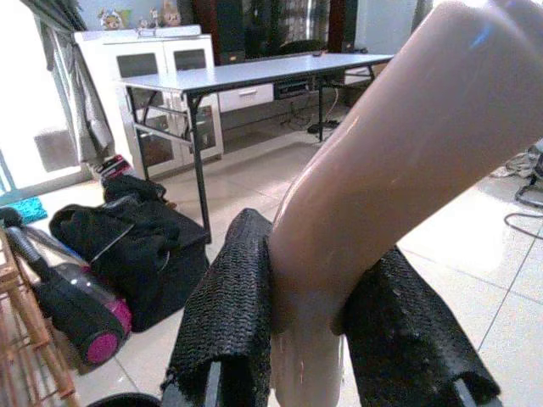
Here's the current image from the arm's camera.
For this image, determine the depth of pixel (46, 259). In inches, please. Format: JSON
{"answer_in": 35.2}

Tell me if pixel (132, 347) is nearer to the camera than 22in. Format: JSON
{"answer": false}

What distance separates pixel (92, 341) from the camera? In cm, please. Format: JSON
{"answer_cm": 92.2}

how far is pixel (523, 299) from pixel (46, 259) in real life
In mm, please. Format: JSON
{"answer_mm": 1423}

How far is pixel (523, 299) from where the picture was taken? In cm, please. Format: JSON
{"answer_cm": 111.3}

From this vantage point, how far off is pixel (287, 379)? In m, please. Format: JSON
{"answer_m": 0.087}

